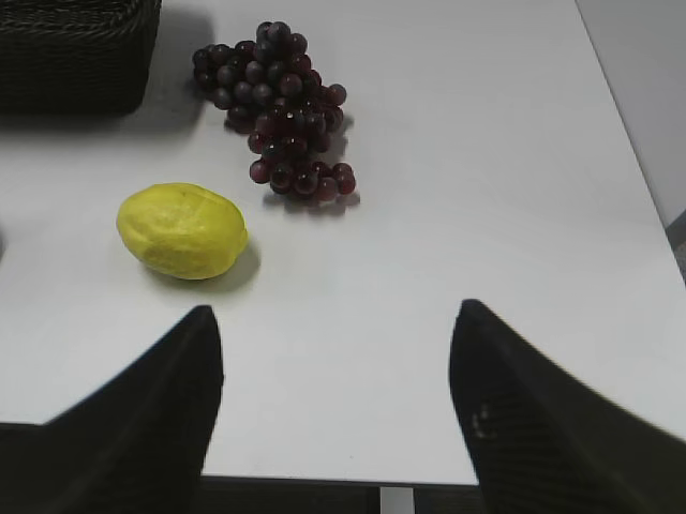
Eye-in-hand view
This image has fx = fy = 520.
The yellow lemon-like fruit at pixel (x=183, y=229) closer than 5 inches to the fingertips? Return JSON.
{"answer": false}
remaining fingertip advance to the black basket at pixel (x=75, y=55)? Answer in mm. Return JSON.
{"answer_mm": 342}
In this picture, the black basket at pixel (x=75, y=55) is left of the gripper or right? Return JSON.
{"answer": "left"}
